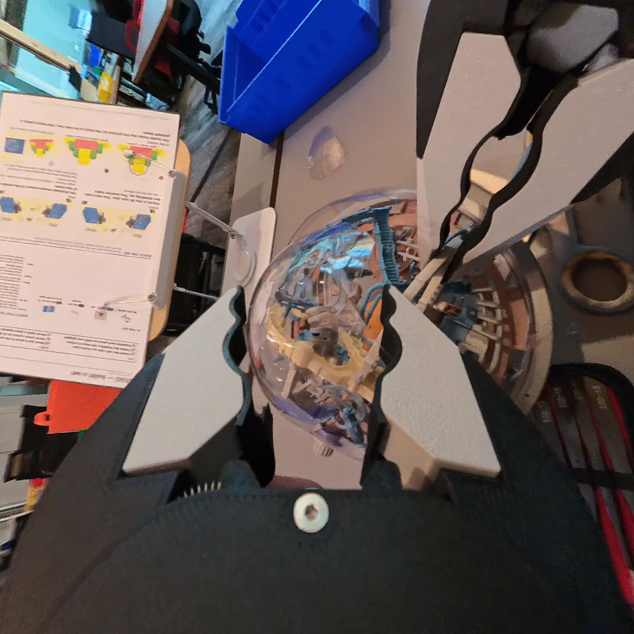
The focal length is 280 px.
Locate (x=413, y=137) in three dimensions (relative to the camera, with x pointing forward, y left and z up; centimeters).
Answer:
(34.4, -11.7, 21.7)

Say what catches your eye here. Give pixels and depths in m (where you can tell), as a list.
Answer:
- gray table (360, 125): 0.407 m
- clear ball (341, 307)

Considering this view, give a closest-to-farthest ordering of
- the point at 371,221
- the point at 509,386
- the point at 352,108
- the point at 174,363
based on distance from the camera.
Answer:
the point at 174,363, the point at 509,386, the point at 371,221, the point at 352,108

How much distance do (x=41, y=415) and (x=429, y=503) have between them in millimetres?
2026

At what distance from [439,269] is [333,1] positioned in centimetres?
39.7

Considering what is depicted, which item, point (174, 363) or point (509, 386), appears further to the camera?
point (509, 386)

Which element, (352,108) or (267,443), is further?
(352,108)

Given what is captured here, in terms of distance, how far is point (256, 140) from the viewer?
618 mm

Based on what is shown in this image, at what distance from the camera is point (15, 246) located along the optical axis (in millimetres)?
434

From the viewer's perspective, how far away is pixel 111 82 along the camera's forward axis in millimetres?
3376

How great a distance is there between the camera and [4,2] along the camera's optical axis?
4226 millimetres

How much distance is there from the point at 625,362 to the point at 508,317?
0.122 metres

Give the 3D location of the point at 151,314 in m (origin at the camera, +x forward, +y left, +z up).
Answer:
(0.434, 0.255, 0.004)

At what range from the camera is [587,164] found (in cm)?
10.4

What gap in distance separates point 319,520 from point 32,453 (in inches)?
131.26

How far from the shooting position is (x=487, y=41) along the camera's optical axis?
0.096 m

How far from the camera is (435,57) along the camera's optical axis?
104mm

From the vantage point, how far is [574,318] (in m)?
0.222
